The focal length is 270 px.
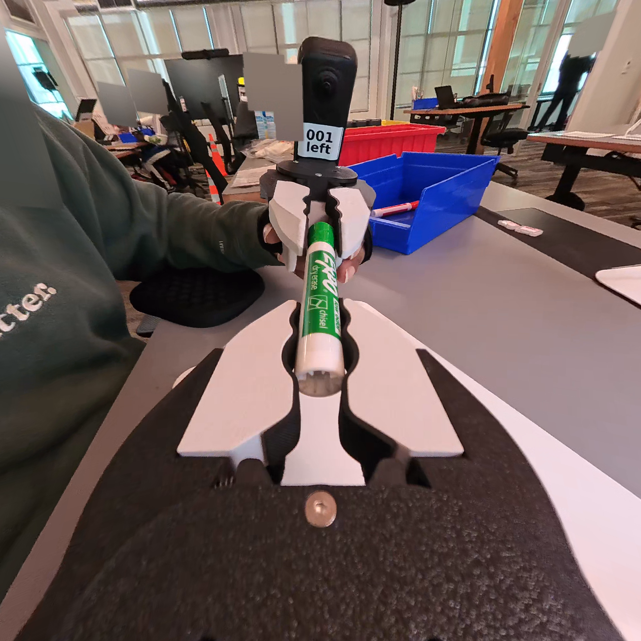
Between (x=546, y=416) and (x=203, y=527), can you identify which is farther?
(x=546, y=416)

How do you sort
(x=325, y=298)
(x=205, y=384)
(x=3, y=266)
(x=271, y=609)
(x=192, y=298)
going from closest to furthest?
(x=271, y=609) < (x=205, y=384) < (x=325, y=298) < (x=3, y=266) < (x=192, y=298)

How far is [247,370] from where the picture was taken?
0.281 feet

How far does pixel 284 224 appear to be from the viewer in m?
0.17

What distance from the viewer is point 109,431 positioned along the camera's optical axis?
0.729 ft

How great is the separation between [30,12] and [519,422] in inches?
304.37

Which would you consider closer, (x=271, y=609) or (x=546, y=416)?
(x=271, y=609)

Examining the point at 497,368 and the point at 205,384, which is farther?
the point at 497,368

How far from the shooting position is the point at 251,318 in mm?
331

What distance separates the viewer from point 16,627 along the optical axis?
0.14 m

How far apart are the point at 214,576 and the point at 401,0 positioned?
497.9 centimetres

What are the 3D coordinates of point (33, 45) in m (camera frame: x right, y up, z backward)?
(-4.600, 4.412, -4.311)

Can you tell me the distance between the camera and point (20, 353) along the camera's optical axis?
199mm

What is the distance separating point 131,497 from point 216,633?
31 mm

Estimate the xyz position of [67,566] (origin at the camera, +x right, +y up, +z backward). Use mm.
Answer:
(-43, -42, -46)

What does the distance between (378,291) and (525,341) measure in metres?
0.17

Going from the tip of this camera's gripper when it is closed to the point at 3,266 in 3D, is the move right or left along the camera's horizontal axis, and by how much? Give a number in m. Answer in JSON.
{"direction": "left", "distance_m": 0.236}

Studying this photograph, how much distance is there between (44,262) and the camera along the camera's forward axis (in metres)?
0.23

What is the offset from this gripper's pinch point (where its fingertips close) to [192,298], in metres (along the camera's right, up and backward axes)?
(-0.163, 0.019, -0.198)

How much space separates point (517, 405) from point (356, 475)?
143 millimetres

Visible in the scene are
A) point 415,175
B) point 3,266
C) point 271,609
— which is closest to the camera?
point 271,609

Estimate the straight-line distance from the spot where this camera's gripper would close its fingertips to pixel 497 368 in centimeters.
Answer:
19.9

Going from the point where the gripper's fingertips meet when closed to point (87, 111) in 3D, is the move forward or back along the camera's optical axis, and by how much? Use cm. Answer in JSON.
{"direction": "forward", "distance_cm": 333.3}

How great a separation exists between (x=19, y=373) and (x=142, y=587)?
0.25 metres

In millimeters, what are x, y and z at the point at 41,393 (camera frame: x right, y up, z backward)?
(-217, -56, -209)

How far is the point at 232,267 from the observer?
1.262ft

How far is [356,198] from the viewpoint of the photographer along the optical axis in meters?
0.21
